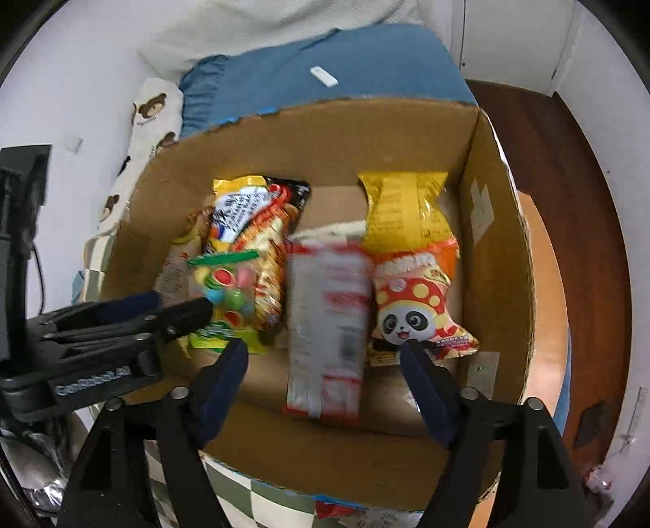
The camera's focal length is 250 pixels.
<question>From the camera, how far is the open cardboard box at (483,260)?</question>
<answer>about 14.7 cm</answer>
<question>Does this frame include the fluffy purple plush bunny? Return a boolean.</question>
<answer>false</answer>
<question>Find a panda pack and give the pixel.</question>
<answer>(414,313)</answer>
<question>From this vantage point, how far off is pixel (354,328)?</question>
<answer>about 17.6 cm</answer>
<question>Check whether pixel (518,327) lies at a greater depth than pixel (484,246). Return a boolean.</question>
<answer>false</answer>
